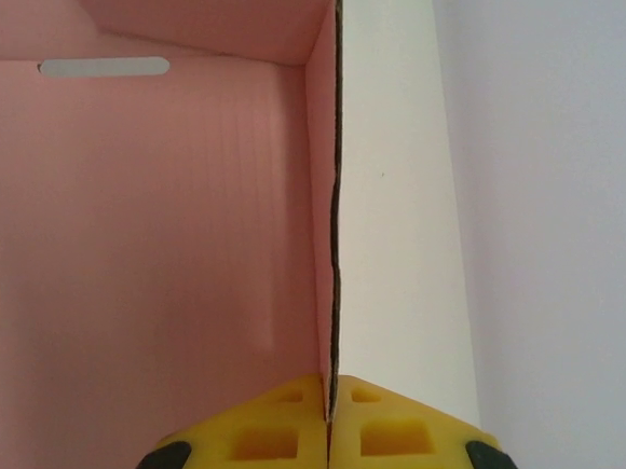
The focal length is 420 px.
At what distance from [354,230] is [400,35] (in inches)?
7.22

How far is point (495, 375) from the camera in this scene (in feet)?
1.71

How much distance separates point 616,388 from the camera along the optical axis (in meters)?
0.45

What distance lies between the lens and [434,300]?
1.248 feet

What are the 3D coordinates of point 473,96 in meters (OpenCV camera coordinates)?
(0.178, -0.154, 0.462)

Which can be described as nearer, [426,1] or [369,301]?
[369,301]

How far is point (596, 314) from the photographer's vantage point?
44.3cm

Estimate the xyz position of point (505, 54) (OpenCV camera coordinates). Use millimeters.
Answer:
(203, -190, 435)

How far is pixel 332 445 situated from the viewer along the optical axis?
0.06 metres

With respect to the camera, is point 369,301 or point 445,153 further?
point 445,153

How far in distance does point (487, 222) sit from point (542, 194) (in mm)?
66

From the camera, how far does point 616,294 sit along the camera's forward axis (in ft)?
1.40

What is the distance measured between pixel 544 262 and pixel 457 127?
0.589 ft

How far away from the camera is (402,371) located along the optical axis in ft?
1.04

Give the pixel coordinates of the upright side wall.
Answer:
(318, 222)

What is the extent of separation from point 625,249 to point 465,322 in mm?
174

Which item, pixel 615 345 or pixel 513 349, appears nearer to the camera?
pixel 615 345

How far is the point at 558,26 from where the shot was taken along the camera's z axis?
15.81 inches
